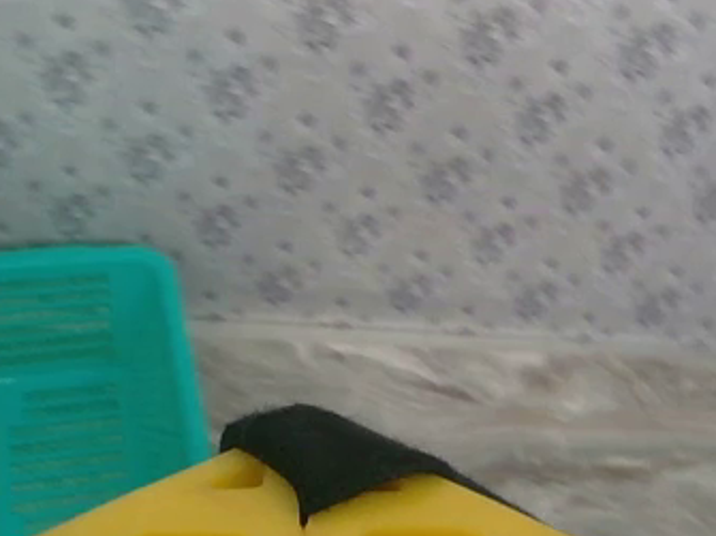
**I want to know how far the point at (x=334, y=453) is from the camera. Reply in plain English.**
Measured from the camera, the point at (x=334, y=453) is 87 mm away.

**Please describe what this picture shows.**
The picture shows a piece of black fabric at a pair of yellow gripper jaws, with a teal plastic basket to the left, a marble-patterned surface, and a pale floral-patterned backdrop.

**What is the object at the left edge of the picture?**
A teal plastic basket.

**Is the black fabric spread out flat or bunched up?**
The black fabric is bunched up.

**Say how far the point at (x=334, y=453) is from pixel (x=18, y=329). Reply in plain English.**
Taking depth into account, the point at (x=334, y=453) and pixel (x=18, y=329) are 600 mm apart.

